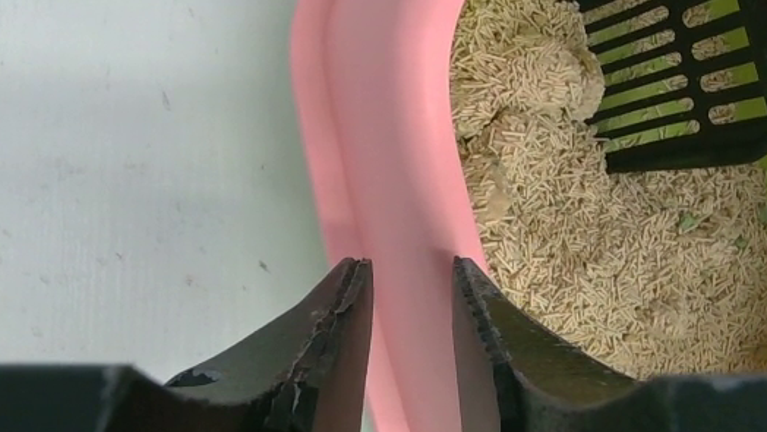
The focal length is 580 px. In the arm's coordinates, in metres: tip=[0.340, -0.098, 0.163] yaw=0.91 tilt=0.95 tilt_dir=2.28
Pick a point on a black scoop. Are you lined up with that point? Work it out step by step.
Black scoop: pixel (687, 47)
Going straight down, the gripper lands at: (382, 261)
Gap right in the picture ≈ 0.142 m
Gap up in the picture ≈ 0.090 m
Picture right, in the arm's axes = (cos(yaw), sin(yaw)) = (cos(0.91), sin(0.91)) = (0.614, 0.790)
Picture up, in the arm's axes = (-sin(yaw), cos(yaw)) = (-0.790, 0.614)
Move = gap right * picture right + gap up * picture up = 0.142 * (0.614, 0.790) + 0.090 * (-0.790, 0.614) = (0.016, 0.167) m
Target = tip + move = (0.340, -0.098) + (0.016, 0.167) = (0.356, 0.069) m
Length of the move = sqrt(0.016^2 + 0.167^2) = 0.168 m
Lined up (within 0.02 m)? 0.168 >= 0.02, so no
